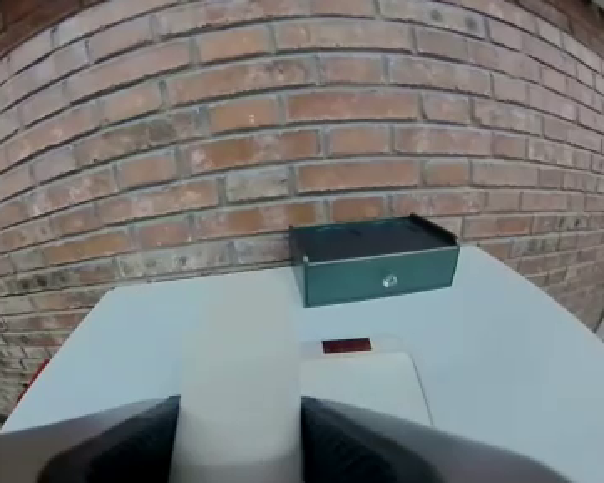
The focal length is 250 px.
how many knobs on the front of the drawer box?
There is one knob on the front.
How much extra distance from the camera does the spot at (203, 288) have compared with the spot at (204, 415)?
Around 0.356m deeper.
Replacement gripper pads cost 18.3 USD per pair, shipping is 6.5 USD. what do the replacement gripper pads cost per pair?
The gripper pads cost 18.3 USD per pair.
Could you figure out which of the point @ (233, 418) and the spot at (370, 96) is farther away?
The spot at (370, 96) is further.
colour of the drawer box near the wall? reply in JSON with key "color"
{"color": "green"}
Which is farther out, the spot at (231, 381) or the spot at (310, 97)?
My answer is the spot at (310, 97).
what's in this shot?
A small drawer unit and a flat pale object sit on a white surface in front of a brick wall, with a blurry pale object close to the camera.
